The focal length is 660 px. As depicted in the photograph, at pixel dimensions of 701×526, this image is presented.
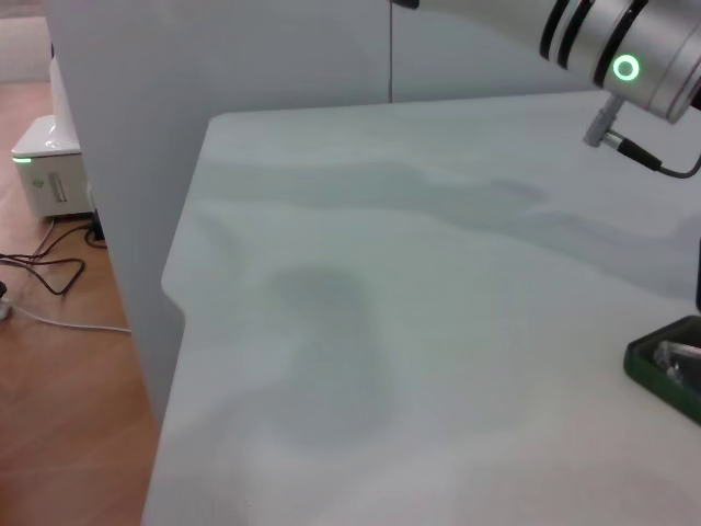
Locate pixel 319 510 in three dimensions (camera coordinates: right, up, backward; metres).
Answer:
(-0.018, -0.114, -0.310)

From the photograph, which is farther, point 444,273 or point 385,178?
point 385,178

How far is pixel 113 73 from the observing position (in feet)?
2.63

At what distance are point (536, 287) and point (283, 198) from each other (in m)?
0.26

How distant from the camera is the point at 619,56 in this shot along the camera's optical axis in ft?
1.23

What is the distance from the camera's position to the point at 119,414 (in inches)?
60.72

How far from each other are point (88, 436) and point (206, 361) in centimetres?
123.7

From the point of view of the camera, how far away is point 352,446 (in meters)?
0.34

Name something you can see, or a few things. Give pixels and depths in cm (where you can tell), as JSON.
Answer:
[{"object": "green glasses case", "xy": [664, 366]}, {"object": "white box", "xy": [49, 164], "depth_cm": 219.9}]

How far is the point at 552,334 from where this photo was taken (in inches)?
16.45

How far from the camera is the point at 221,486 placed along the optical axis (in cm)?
32.4

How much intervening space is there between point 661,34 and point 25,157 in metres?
2.21

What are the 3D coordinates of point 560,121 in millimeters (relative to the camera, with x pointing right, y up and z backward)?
(233, 166, -769)

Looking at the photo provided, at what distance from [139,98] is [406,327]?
1.801ft

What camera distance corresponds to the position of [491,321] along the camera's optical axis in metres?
0.43

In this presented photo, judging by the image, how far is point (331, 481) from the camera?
0.32m
